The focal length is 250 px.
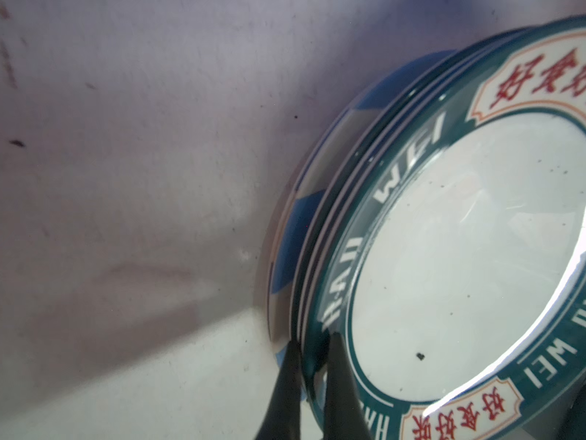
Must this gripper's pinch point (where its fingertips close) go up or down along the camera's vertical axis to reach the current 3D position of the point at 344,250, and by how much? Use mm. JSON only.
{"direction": "up", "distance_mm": 41}

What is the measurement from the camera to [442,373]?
0.15 meters

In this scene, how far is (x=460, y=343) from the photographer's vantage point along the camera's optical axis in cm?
14.7

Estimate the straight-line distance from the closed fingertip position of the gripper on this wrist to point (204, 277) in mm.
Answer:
47

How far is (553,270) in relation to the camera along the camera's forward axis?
0.14 m

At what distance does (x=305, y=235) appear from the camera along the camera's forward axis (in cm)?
8.9

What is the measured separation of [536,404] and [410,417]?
8.4 cm

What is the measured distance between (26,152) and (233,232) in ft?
0.21

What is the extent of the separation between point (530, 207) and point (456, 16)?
94mm

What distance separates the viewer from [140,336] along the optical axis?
99 millimetres

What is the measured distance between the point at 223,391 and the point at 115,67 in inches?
5.27

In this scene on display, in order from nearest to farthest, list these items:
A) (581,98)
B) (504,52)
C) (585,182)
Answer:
(504,52), (581,98), (585,182)

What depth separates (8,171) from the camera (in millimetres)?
69

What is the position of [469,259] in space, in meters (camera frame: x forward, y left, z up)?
(0.128, -0.092, -0.019)

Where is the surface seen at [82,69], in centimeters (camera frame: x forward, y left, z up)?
(6.9, 5.9, 3.9)

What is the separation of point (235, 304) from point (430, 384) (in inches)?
4.81

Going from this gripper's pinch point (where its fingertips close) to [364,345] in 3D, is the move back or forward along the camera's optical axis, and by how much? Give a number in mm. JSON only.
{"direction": "forward", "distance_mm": 22}

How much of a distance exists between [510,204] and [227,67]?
13.8cm

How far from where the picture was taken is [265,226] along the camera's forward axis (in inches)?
4.24

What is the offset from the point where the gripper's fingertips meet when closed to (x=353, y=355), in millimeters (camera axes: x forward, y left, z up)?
(20, -28, -9)

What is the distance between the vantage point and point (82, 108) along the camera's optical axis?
0.07m

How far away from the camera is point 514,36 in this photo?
0.230 feet

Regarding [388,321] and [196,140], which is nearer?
[196,140]

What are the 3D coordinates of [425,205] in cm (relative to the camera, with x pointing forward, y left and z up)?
(10.2, -5.6, 0.6)

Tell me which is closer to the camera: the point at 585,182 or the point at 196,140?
the point at 196,140

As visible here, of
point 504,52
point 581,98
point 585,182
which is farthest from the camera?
point 585,182

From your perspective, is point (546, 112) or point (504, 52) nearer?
point (504, 52)
